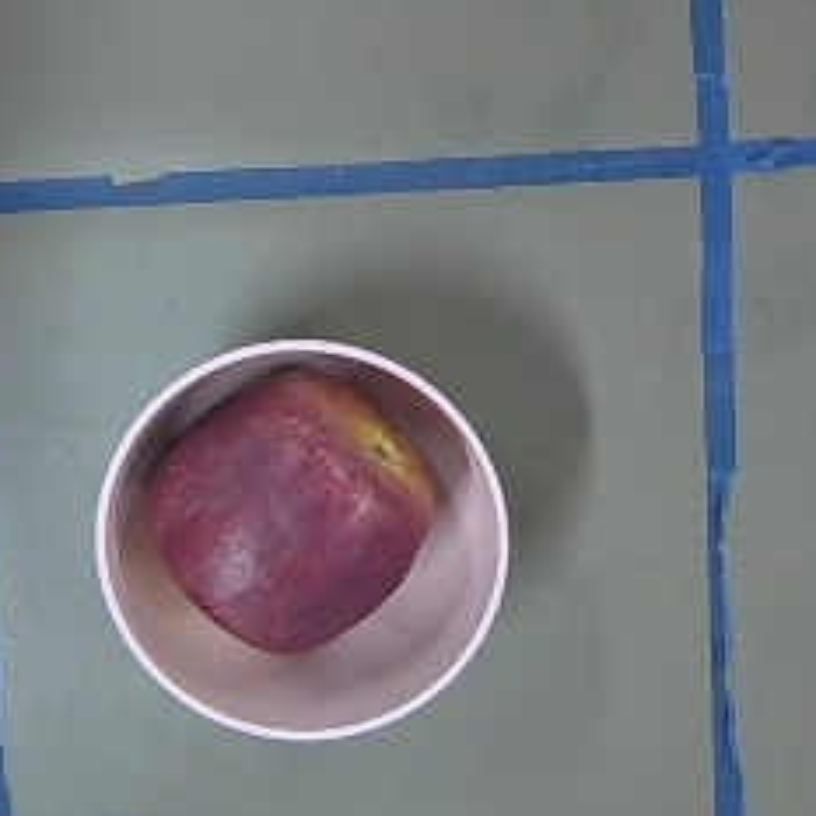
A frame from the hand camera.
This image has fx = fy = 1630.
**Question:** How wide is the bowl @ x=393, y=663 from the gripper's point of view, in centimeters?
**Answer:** 12.3 cm

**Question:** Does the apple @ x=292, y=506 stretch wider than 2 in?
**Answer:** yep

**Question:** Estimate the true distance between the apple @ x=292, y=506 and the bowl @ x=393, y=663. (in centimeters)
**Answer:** 6.7 cm

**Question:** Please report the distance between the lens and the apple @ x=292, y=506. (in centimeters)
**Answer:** 48.3 cm

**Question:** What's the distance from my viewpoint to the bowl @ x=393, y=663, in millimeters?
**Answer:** 513 mm

